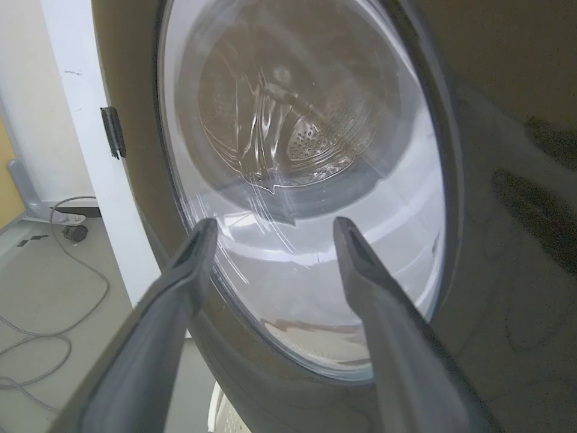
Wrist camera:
Please tell me the depth of the point at [58, 394] as seen from the camera. Reply in plain English.
Somewhere near 532mm.
Please tell me the depth of the point at [11, 378] as seen from the camera. Reply in plain English.
Somewhere near 549mm.
Please tell me the depth of the point at [72, 249] as seen from the camera. Reply in plain English.
Somewhere near 890mm.
Please tell me the depth of the point at [62, 136] as seen from the camera. Reply in plain English.
Somewhere near 864mm.
